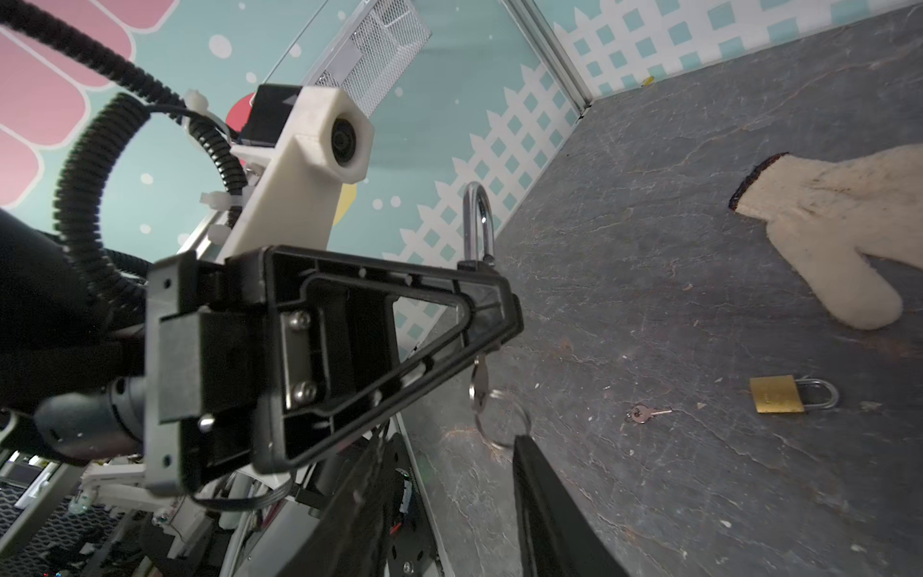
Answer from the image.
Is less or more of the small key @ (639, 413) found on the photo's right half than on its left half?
More
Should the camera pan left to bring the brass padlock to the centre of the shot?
No
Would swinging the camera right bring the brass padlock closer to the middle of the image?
Yes
